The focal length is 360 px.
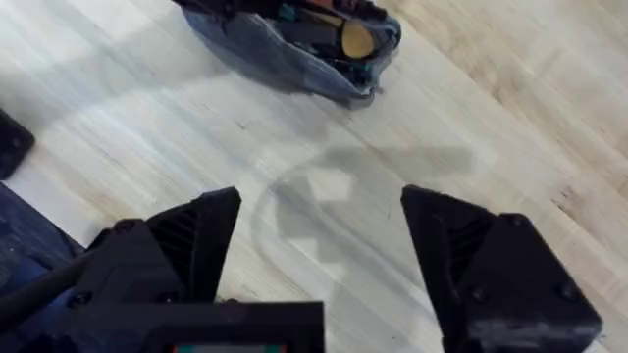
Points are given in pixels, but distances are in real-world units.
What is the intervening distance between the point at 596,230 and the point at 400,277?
0.234 m

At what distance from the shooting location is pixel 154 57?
415 millimetres

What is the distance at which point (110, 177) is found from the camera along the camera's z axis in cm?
43.0

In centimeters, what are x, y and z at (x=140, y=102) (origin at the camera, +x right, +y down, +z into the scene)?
(-20.8, -8.1, 42.0)

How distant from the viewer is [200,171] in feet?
1.399

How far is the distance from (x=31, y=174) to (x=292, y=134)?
31.9 cm

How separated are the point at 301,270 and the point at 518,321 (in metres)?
0.350

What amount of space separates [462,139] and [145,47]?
1.251ft

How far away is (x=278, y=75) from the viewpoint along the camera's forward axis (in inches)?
15.10

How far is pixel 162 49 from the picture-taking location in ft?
1.357

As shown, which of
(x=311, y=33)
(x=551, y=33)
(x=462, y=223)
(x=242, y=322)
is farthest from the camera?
(x=551, y=33)

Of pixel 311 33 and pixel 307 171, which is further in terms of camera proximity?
pixel 307 171

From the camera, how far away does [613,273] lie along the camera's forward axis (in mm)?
425

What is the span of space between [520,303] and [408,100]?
1.088 feet

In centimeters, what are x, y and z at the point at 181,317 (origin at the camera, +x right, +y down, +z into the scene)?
(-3.8, 4.0, 9.8)

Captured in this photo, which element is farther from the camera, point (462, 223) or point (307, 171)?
point (307, 171)

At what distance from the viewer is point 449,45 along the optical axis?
40.5cm

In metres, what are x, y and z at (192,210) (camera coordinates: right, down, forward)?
(-0.056, 0.017, 0.159)

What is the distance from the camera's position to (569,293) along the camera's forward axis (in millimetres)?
107

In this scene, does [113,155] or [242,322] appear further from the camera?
[113,155]

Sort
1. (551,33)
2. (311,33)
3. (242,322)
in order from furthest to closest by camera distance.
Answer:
(551,33), (311,33), (242,322)

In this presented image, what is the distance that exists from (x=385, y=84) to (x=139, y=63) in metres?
0.285

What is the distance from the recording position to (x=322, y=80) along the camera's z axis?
344mm
